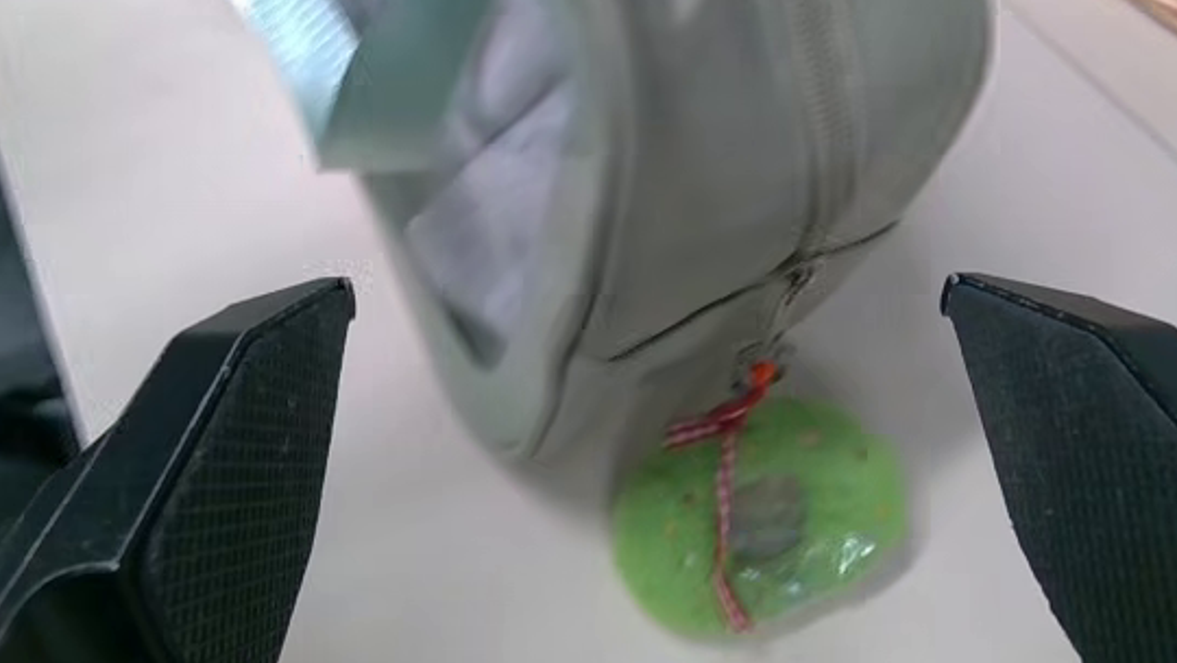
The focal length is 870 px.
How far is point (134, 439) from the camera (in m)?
0.065
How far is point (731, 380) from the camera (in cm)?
23.2
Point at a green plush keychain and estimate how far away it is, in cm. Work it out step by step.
Position in the image: (768, 504)
Endpoints: (639, 598), (863, 432)
Apparent span = √((863 - 639)² + (598 - 432)²) = 279 px
True span ≈ 7.8 cm
Distance from the camera = focal length × true span / apparent span = 870 × 7.8 / 279 = 24.3 cm
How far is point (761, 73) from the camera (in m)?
0.141
